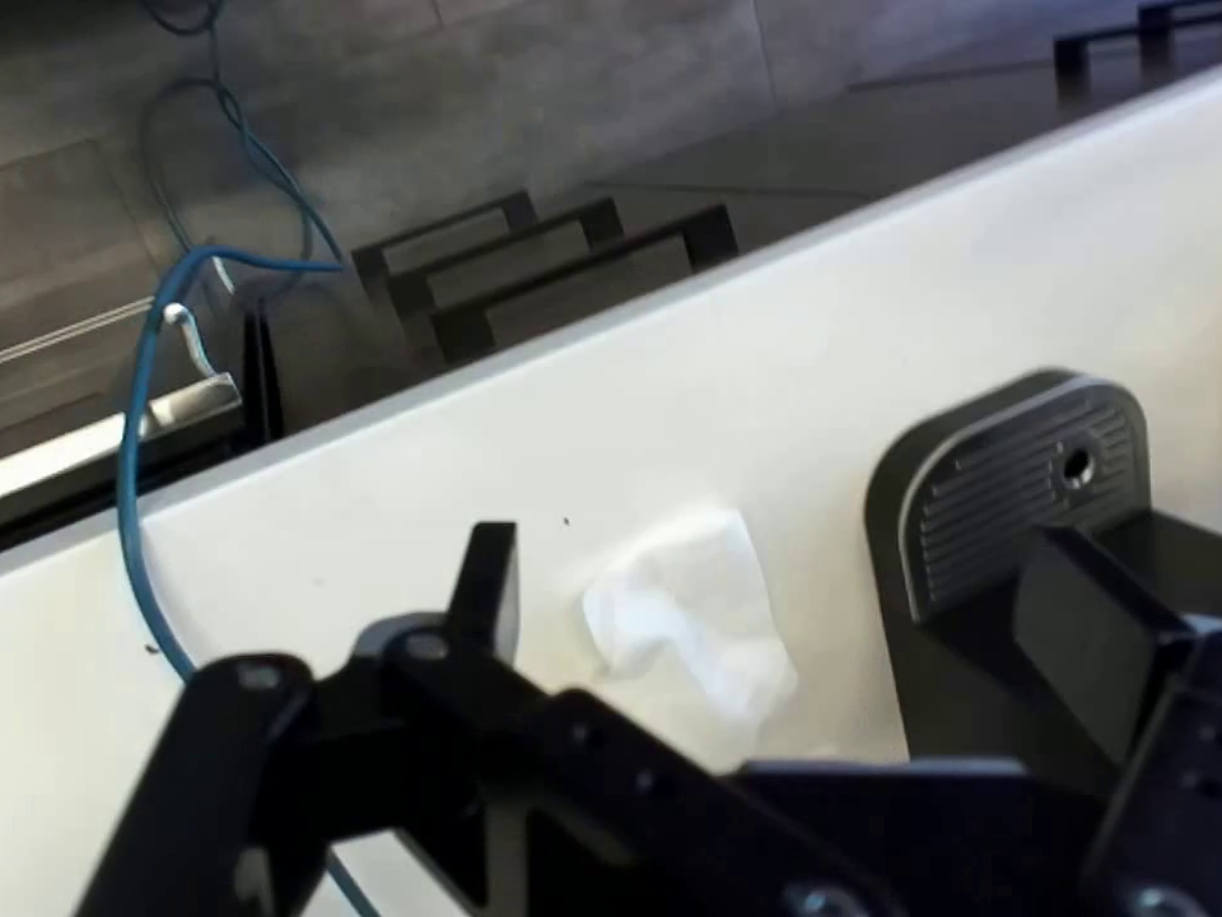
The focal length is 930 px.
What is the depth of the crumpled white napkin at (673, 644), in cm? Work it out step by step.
Physical size ≈ 11.4 cm
Edges: (605, 668), (770, 611)
Size in the image = sqrt((770 - 605)^2 + (668 - 611)^2) = 175 px
Distance from the camera = focal length * physical size / size in the image = 930 * 11.4 / 175 = 60.6 cm
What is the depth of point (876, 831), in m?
0.088
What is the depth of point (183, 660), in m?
0.474
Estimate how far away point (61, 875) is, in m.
0.503
